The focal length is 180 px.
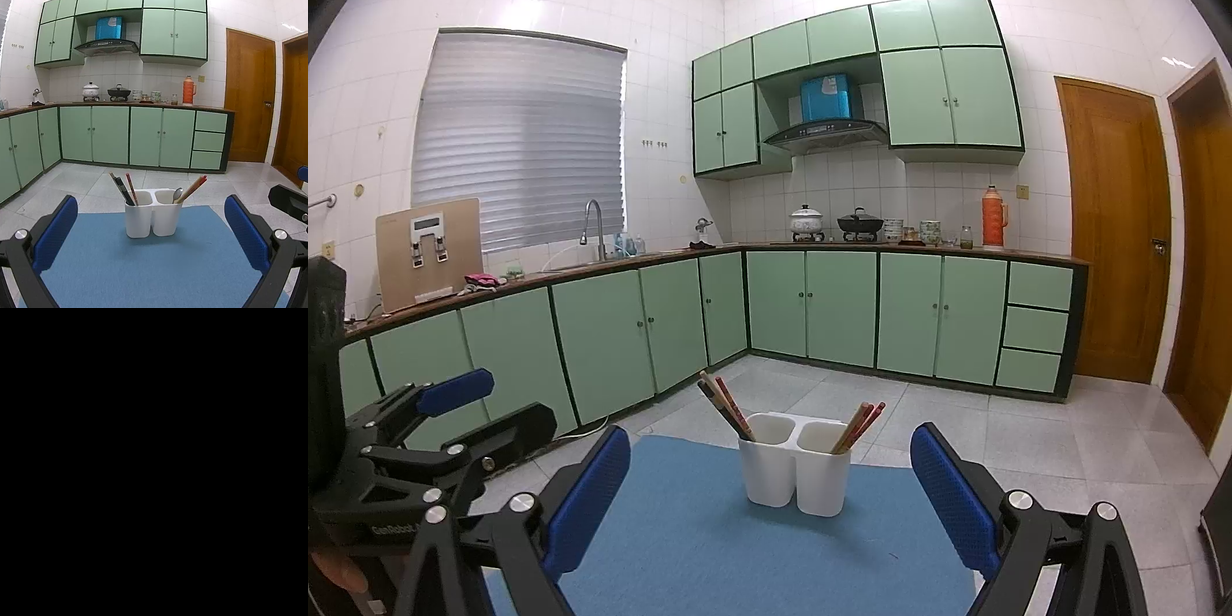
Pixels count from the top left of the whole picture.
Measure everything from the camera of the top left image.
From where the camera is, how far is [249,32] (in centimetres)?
196.4

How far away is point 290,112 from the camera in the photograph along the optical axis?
2.11m

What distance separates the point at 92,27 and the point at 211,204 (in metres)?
2.75

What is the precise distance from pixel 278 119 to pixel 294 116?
28.9 cm

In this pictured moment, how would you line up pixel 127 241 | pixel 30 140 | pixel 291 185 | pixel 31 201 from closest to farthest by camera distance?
pixel 127 241 < pixel 31 201 < pixel 30 140 < pixel 291 185

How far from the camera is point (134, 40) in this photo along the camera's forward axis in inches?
83.76

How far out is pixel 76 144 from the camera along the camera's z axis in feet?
6.86

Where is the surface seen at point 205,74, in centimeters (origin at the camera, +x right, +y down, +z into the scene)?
(71.5, -109.0, 223.6)

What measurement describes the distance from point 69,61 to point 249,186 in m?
2.67

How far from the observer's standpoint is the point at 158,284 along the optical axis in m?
0.32

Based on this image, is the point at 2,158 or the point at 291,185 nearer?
the point at 2,158

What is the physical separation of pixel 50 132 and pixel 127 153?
3.171 ft

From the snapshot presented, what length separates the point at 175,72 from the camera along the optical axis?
225.4 cm

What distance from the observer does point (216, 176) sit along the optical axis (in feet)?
6.74

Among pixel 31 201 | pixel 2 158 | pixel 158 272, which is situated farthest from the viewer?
pixel 31 201

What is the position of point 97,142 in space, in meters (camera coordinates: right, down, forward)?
(-0.675, -0.130, 2.068)

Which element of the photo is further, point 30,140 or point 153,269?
point 30,140

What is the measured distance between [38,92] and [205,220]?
244.9cm

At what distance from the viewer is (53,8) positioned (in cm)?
156.6

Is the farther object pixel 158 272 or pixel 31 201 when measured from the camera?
pixel 31 201

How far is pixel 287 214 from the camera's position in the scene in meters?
1.24

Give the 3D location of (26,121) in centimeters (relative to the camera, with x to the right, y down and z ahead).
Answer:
(-121.1, -30.0, 137.4)

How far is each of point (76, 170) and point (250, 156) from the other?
2.52m
